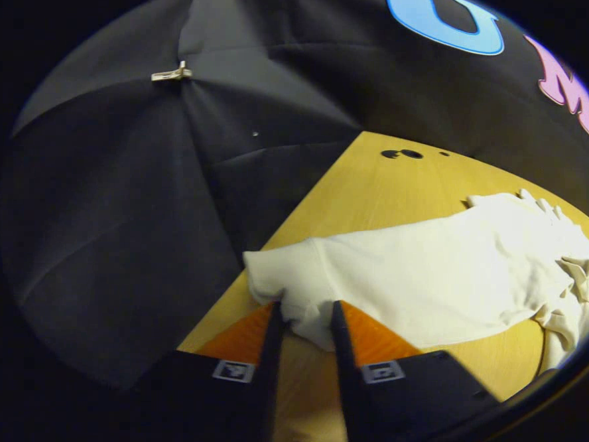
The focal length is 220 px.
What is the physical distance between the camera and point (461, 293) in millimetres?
127

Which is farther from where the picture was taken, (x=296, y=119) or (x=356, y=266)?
(x=296, y=119)

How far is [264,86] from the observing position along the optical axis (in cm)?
41.2

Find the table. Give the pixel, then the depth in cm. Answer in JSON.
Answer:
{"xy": [377, 182], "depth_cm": 29.2}

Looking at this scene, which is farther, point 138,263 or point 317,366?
point 138,263

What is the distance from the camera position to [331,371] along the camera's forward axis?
10.0 centimetres

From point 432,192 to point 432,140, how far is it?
28.7 centimetres

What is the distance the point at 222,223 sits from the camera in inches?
21.25

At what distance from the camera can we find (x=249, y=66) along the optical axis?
0.370 metres

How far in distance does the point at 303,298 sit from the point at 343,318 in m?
0.035

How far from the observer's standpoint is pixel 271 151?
519 millimetres

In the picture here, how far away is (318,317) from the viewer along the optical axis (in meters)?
0.124

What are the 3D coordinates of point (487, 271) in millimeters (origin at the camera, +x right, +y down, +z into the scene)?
(186, 57, 137)

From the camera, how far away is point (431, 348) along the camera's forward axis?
0.098 meters

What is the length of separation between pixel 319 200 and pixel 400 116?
38.5cm

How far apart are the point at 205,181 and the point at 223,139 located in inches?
4.78

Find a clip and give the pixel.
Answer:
(172, 75)

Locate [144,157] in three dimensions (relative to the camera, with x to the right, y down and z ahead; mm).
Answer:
(-310, -145, 336)

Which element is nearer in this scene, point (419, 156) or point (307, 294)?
point (307, 294)
